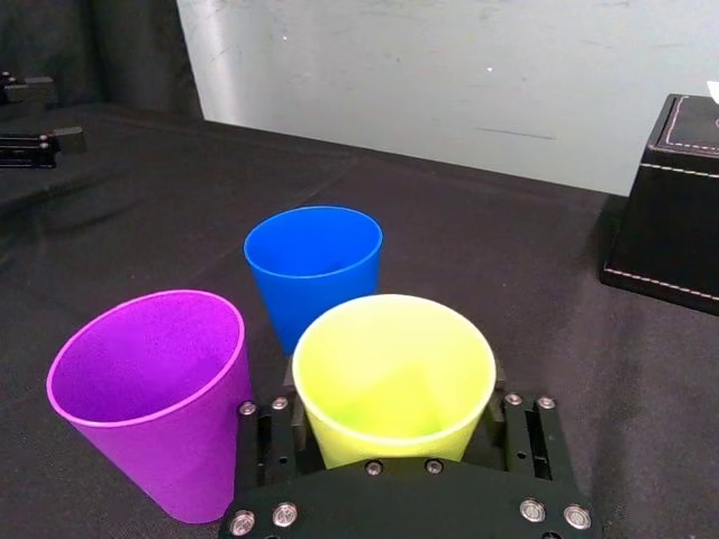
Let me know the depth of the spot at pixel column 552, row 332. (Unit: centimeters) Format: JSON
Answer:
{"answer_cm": 26}
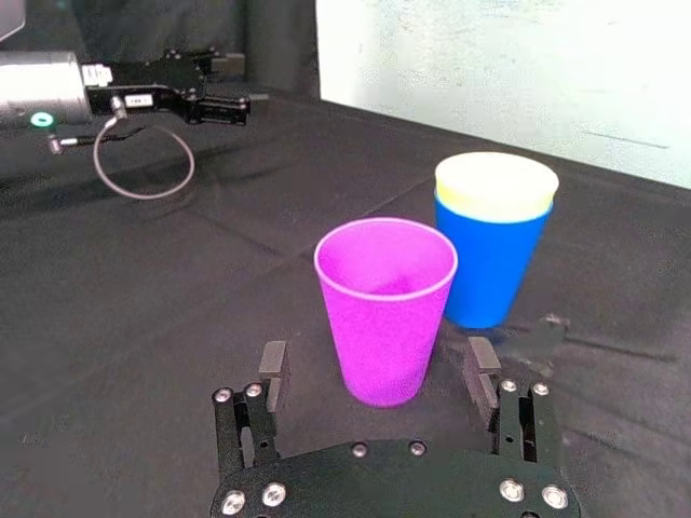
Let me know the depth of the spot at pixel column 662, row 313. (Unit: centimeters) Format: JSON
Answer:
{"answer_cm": 27}
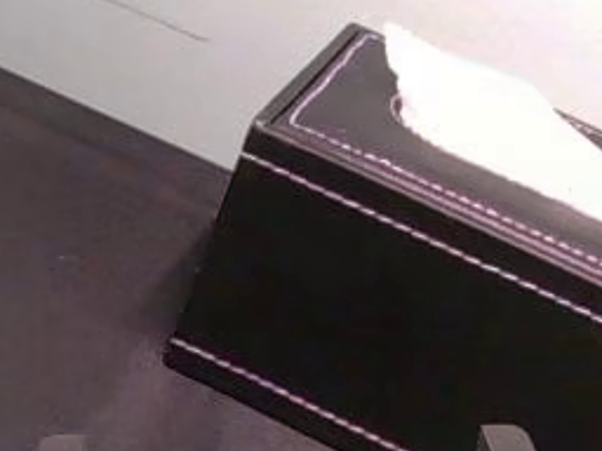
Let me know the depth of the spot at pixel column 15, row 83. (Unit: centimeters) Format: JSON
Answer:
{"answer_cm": 44}
